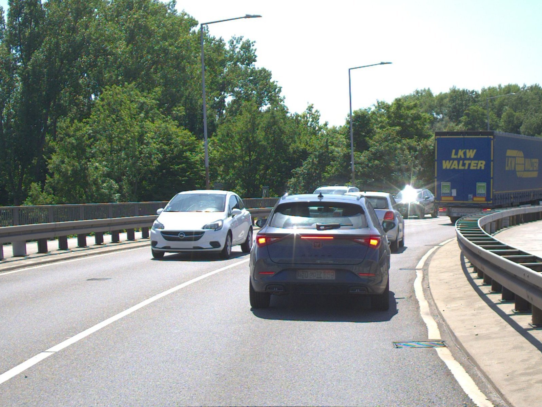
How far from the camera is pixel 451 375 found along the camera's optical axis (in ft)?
30.4

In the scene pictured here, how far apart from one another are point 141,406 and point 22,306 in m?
7.13

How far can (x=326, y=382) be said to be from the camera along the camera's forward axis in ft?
30.1

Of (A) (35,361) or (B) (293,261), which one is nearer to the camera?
(A) (35,361)

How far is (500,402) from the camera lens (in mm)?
8140

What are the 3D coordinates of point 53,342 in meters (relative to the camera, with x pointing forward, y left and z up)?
(11.38, 2.14, -1.35)

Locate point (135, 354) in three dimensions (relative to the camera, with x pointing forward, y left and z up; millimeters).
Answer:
(10569, 1234, -1364)

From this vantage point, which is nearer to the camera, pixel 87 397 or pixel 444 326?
pixel 87 397

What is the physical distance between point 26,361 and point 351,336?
11.5ft

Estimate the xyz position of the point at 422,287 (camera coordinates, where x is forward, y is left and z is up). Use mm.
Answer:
(17746, -2312, -1266)

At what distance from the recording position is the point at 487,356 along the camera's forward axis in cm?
1000

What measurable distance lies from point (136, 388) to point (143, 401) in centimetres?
40

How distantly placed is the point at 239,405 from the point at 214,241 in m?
16.7

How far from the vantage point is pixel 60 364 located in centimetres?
994

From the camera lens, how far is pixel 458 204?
49.9 meters

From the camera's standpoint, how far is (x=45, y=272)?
20.7m

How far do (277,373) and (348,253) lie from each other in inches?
155

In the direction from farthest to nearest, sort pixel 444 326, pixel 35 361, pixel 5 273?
pixel 5 273, pixel 444 326, pixel 35 361

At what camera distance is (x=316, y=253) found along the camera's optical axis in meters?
13.2

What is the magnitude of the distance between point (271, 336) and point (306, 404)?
3.65 meters

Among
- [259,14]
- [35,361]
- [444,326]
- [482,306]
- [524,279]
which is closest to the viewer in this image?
[35,361]

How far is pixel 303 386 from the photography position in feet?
29.2
